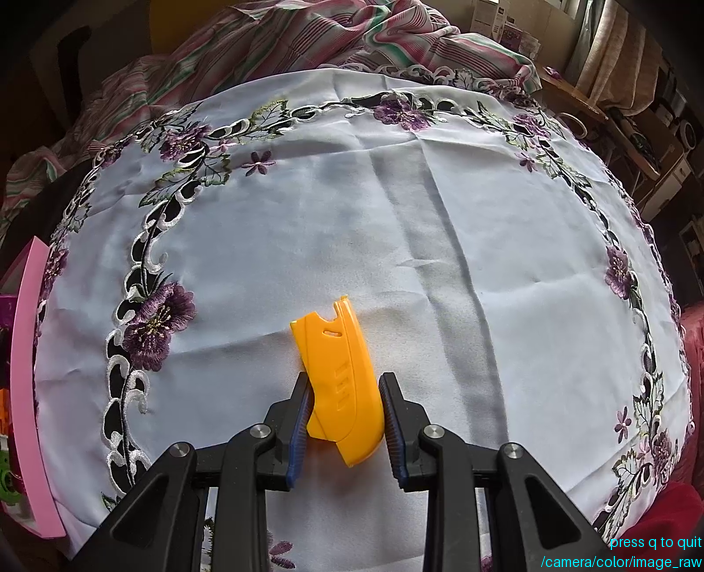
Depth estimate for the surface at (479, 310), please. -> About 5.6 in
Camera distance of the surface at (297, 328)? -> About 4.4 in
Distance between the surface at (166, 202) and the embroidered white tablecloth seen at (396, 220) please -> About 7.2 in
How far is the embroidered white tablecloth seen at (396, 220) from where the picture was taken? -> About 6.5 in
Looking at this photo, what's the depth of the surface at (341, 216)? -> About 6.6 in
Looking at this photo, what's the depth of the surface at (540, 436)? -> About 4.4 in
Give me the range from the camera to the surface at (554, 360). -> About 5.1 in
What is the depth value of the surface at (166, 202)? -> About 6.9 in
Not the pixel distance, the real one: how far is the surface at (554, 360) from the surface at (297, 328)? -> About 6.1 in
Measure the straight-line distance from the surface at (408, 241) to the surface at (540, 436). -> About 5.7 in
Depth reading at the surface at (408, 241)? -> About 6.3 in
